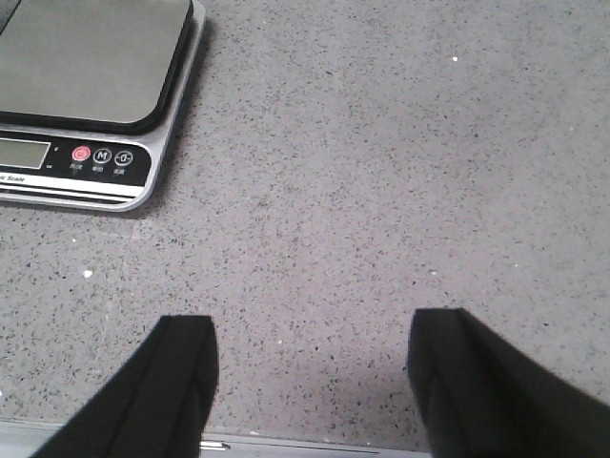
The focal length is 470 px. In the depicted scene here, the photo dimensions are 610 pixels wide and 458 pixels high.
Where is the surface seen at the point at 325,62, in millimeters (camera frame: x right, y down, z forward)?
(20, -130, 393)

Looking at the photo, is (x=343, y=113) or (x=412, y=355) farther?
(x=343, y=113)

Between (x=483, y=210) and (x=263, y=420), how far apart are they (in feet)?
0.648

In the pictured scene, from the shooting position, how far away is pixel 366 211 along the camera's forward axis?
32.4cm

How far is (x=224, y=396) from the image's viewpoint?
26.4cm

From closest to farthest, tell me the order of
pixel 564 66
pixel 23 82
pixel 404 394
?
pixel 404 394 < pixel 23 82 < pixel 564 66

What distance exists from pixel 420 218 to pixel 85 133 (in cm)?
23.8

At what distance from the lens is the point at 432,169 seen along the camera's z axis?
13.42 inches

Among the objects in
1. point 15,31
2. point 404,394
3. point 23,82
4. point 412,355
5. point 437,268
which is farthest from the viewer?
point 15,31

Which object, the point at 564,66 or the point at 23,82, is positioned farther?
the point at 564,66

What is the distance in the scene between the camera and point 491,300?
11.54 inches

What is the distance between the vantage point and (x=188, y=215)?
32.1cm

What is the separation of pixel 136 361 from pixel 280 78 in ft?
1.070

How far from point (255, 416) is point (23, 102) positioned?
10.10 inches

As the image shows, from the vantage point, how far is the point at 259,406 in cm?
26.2

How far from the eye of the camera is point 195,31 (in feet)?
1.236

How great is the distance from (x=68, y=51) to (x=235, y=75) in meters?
0.123

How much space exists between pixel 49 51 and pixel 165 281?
19.5 cm

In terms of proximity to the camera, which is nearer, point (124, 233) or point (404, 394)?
point (404, 394)

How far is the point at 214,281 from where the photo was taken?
0.977 feet

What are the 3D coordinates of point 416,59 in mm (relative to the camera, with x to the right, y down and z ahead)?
(96, -132, 395)

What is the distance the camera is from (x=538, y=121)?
0.363 meters

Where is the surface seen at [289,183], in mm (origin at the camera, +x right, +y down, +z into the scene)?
(-9, -24, 334)
